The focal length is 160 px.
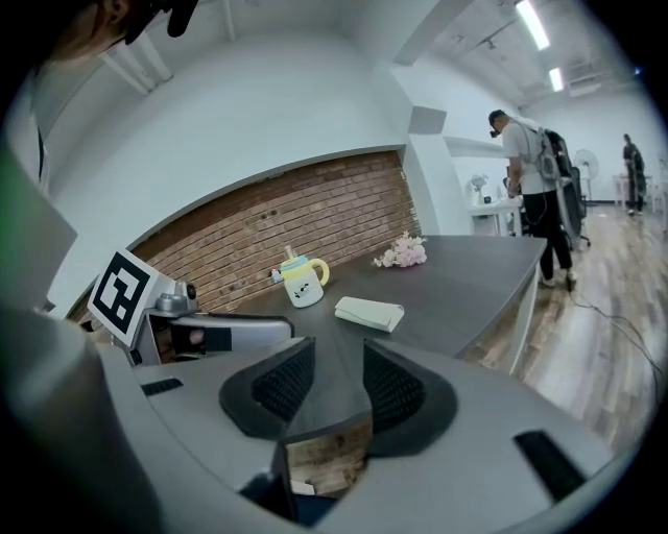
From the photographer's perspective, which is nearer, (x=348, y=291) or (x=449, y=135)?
(x=348, y=291)

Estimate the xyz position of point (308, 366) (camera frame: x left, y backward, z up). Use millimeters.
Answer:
(19, -100, -72)

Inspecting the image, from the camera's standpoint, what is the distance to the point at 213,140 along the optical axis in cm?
66.0

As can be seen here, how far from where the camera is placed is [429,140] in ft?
3.023

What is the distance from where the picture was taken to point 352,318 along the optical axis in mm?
348

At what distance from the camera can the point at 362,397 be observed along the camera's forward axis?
173 millimetres

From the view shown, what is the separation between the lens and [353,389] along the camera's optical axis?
191mm

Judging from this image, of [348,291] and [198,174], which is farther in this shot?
[198,174]

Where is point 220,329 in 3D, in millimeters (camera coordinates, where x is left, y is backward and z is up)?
(90, -103, -51)

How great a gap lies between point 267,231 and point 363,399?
3.253ft

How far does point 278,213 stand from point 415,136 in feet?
3.739

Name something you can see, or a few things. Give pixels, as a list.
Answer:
- glasses case (371, 312)

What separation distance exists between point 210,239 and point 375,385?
116.9 centimetres

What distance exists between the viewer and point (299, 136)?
78.5cm

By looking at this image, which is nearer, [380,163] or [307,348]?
[307,348]

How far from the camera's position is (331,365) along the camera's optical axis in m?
0.248

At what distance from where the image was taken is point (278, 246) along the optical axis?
978 millimetres

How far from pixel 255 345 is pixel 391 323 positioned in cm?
24.4
